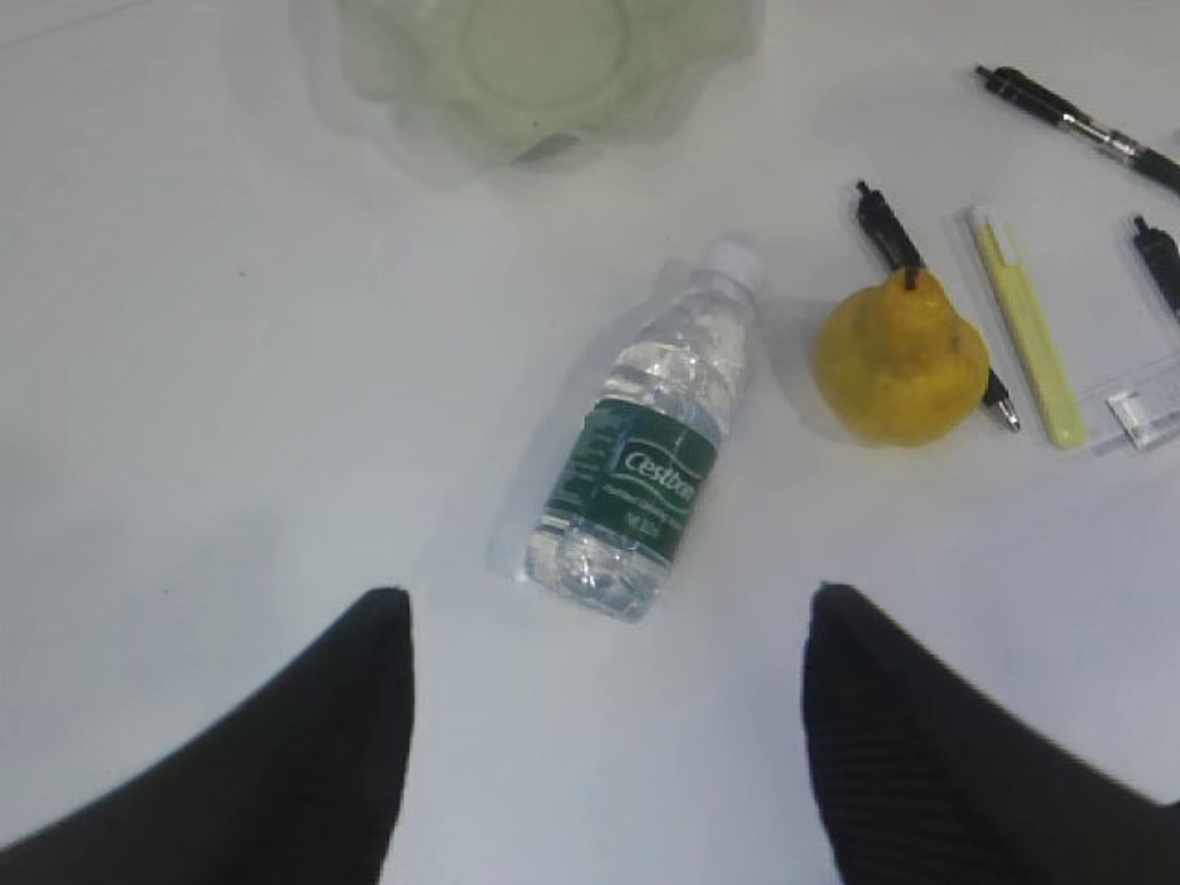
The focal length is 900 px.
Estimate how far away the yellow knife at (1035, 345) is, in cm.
43.6
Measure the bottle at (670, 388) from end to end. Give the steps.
True size ≈ 17.8 cm
Opposite edges: (579, 602), (734, 241)
Size in the image = √((734 - 579)² + (602 - 241)²) = 393 px
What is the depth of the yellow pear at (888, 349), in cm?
38.5
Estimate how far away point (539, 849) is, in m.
0.39
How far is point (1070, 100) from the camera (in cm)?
48.0
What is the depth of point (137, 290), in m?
0.47
